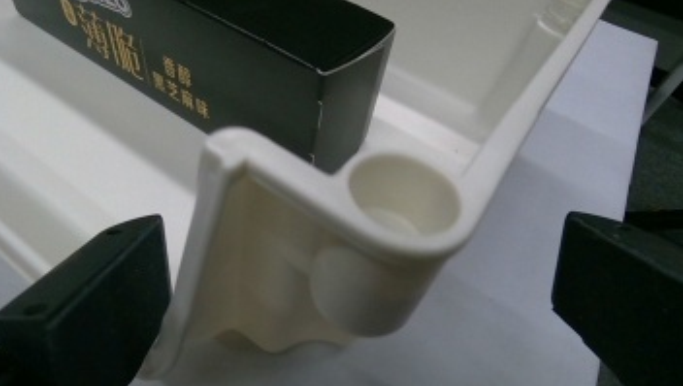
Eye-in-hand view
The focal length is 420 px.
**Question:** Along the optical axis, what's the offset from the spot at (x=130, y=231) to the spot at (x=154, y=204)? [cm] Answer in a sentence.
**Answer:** With the spot at (x=130, y=231) set to zero depth, the spot at (x=154, y=204) sits at 7 cm.

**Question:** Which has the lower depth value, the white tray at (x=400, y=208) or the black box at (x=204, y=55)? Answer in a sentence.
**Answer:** Between the white tray at (x=400, y=208) and the black box at (x=204, y=55), the one more in the foreground is the white tray.

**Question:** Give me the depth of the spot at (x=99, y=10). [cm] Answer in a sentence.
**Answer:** Looking through the camera, the spot at (x=99, y=10) is about 17 cm away.

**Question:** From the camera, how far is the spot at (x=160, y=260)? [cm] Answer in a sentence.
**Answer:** From the look of it, the spot at (x=160, y=260) is 8 cm from the camera.

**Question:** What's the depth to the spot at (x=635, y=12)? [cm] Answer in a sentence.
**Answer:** Relative to the camera, the spot at (x=635, y=12) sits at a depth of 153 cm.

